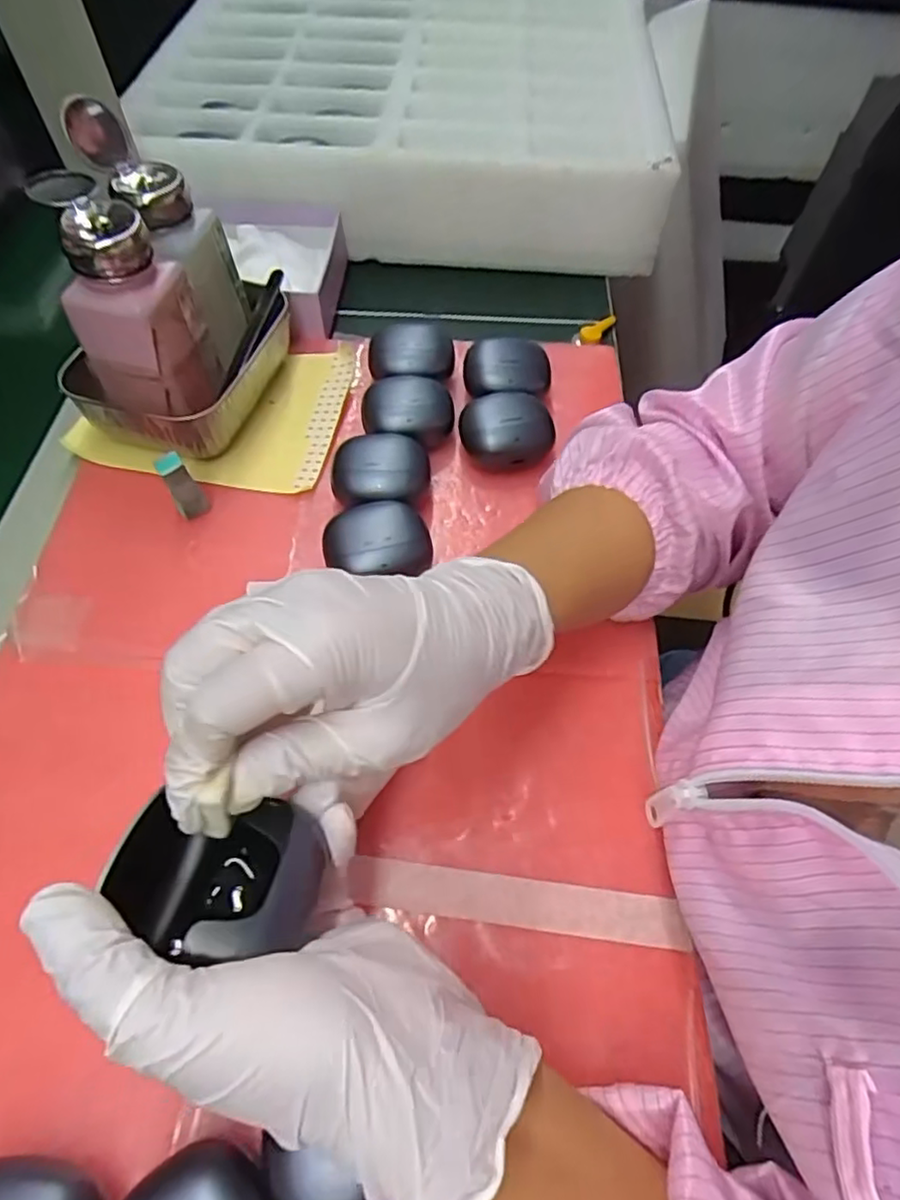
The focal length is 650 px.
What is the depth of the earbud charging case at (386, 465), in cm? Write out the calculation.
Endpoints: (331, 470), (429, 470)
Physical size ≈ 5.8 cm
Size in pixels = 429 - 331 = 98 px
Depth = focal length · physical size / size in pixels = 650 · 5.8 / 98 = 38.5 cm
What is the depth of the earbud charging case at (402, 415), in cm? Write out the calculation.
Endpoints: (361, 412), (454, 412)
Physical size ≈ 6.0 cm
Size in pixels = 454 - 361 = 93 px
Depth = focal length · physical size / size in pixels = 650 · 6.0 / 93 = 41.9 cm
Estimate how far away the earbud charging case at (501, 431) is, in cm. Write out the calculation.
Endpoints: (458, 430), (555, 430)
Physical size ≈ 6.1 cm
Size in pixels = 555 - 458 = 97 px
Depth = focal length · physical size / size in pixels = 650 · 6.1 / 97 = 40.9 cm
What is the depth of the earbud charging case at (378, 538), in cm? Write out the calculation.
Endpoints: (322, 539), (431, 539)
Physical size ≈ 6.0 cm
Size in pixels = 431 - 322 = 109 px
Depth = focal length · physical size / size in pixels = 650 · 6.0 / 109 = 35.8 cm
